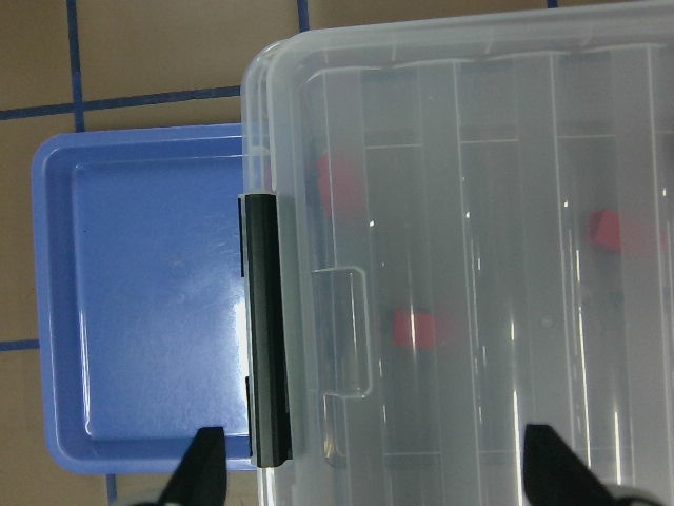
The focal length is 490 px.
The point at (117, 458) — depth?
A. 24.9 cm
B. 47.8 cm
B.
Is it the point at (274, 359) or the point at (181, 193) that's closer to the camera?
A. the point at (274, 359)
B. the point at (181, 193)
A.
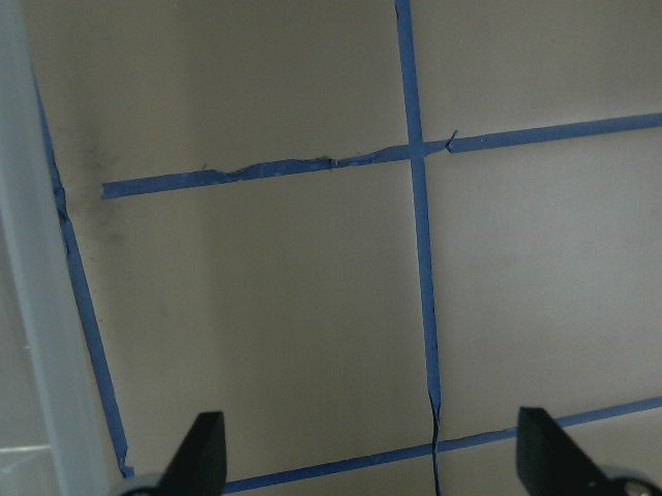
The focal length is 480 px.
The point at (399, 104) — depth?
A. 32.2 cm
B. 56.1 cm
A.
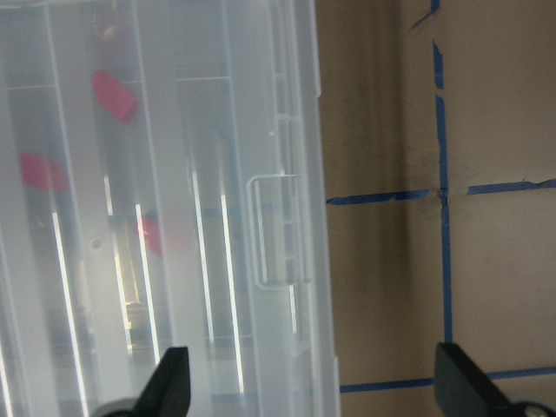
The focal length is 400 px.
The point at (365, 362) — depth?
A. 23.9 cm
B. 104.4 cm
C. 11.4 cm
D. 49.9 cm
D.
